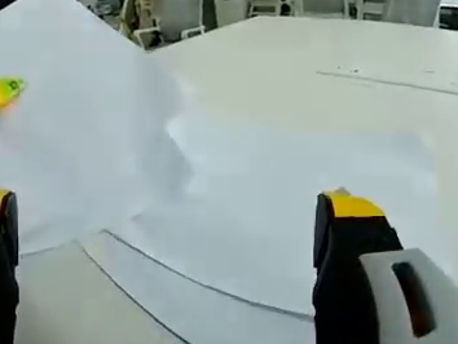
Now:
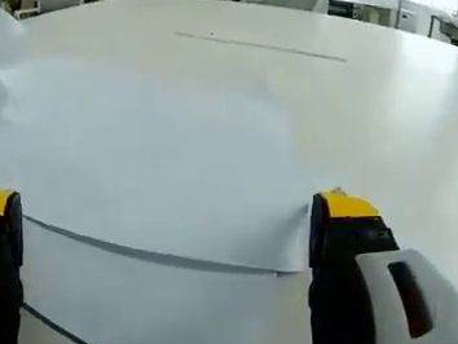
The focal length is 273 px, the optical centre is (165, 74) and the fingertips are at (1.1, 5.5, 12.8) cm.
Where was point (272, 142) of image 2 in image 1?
[422, 201]
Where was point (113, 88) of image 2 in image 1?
[278, 145]
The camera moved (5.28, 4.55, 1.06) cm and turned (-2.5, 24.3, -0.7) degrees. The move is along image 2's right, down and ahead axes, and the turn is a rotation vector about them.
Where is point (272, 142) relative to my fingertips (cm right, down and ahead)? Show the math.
Same point in image 1: (422, 201)
Lens distortion: too large to triangulate
Depth by eye ≈ 18.3 cm
Right of the camera ≈ 7.7 cm
Down from the camera ≈ 5.0 cm
From the fingertips = (right, down, depth) - fingertips = (7.7, 5.0, 18.3) - (1.1, 5.5, 12.8) = (6.6, -0.5, 5.5) cm
Between the fingers? no
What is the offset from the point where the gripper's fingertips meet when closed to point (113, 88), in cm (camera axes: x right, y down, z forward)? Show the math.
Same point in image 1: (278, 145)
Lens distortion: too large to triangulate
Depth by eye ≈ 26.7 cm
Right of the camera = (x - centre x) * depth / focal length = (113 - 165) * 26.7 / 273 = -5.1 cm
Down from the camera = (y - centre y) * depth / focal length = (88 - 74) * 26.7 / 273 = 1.4 cm
From the fingertips = (right, down, depth) - fingertips = (-5.1, 1.4, 26.7) - (1.1, 5.5, 12.8) = (-6.2, -4.1, 13.9) cm
Between the fingers? no
